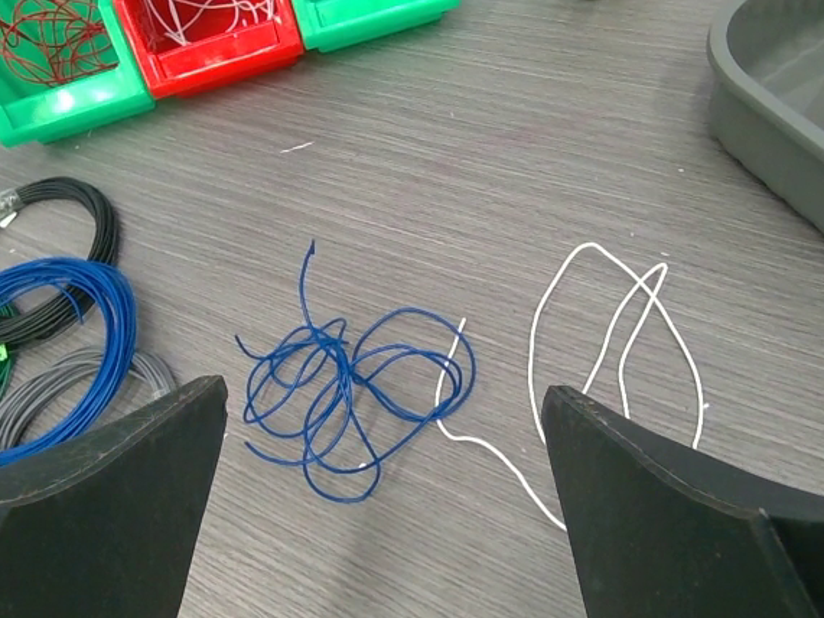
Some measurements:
> How much further along its pointing direction must the tool tip go to reach the level of the green bin at (336, 15)? Use a full sentence.
The along-axis distance from the fingertips to the green bin at (336, 15) works out to 14.0 inches.
> The red bin at (256, 36): nearer than 6.6 inches to the end effector's fingertips?
No
> How far should the hand move laterally to line up with the blue coil at (321, 347)? Use a full sentence.
The left/right gap between the gripper fingers and the blue coil at (321, 347) measures 1.5 inches left.
> Does the end effector have to travel left to line up with the green bin at (336, 15)?
Yes
